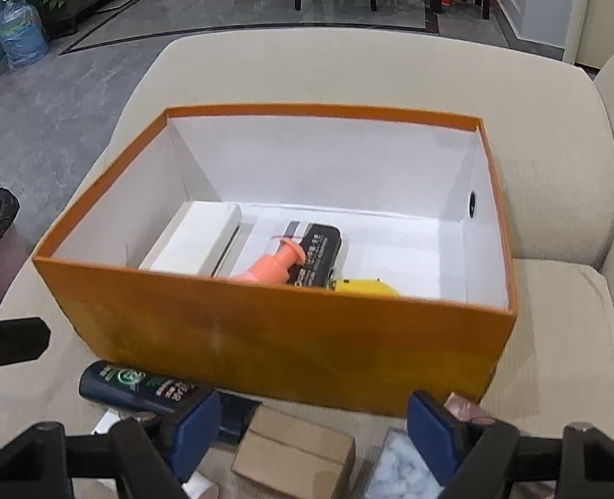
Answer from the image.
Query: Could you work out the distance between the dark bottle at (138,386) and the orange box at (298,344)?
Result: Approx. 11.9 centimeters.
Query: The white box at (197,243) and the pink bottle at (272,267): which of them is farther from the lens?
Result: The white box.
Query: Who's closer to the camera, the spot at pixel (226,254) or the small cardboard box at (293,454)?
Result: The small cardboard box at (293,454).
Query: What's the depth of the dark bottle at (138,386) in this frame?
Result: Approx. 26.9 centimeters.
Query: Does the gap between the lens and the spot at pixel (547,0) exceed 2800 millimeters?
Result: No.
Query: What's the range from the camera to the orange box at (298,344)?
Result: Approx. 23.6 centimeters.
